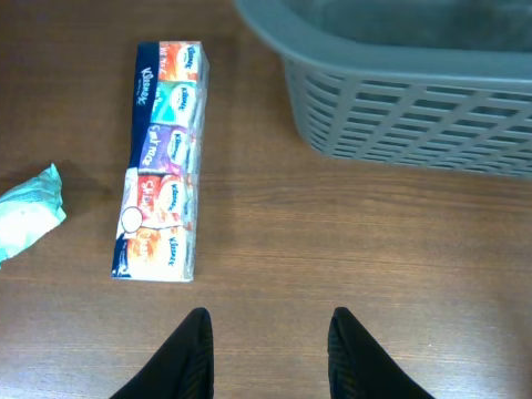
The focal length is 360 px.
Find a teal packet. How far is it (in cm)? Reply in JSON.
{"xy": [8, 225], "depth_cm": 38.7}
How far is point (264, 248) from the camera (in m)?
0.417
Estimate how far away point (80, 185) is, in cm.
43.2
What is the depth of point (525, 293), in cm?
40.7
